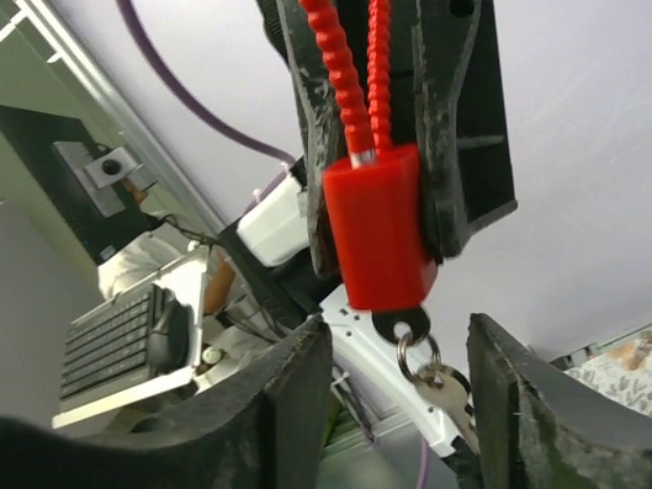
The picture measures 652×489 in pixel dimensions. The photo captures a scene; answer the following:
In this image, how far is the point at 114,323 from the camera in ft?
2.894

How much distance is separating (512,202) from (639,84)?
0.610 metres

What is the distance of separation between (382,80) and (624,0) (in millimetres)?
645

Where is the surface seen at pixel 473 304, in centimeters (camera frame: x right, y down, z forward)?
(23.0, 9.4, 80.5)

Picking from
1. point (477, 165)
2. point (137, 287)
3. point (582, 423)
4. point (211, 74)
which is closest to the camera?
point (582, 423)

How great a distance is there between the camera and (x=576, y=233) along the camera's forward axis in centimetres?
72.6

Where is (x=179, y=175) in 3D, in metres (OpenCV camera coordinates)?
(-0.205, -0.098, 0.800)

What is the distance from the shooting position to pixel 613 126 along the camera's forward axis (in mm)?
660

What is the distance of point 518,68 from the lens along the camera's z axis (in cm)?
66.0

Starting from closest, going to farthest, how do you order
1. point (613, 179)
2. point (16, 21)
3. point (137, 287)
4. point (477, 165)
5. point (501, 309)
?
point (477, 165), point (613, 179), point (501, 309), point (137, 287), point (16, 21)

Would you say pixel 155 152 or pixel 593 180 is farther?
pixel 155 152

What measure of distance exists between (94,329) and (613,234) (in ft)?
2.710

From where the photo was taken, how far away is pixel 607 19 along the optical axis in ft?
2.020

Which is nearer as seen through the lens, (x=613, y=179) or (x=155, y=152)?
(x=613, y=179)

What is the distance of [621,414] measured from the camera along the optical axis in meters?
0.074

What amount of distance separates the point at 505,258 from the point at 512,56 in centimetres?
28.3

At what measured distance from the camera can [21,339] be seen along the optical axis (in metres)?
1.977

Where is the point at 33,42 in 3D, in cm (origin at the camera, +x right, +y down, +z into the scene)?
(-114.5, -80.1, 230.9)

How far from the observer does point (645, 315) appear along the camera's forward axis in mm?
749

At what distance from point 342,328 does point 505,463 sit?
17.14 inches

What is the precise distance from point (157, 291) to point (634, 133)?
2.306 ft

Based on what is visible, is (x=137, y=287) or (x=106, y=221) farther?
(x=137, y=287)

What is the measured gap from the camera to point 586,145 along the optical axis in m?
0.677
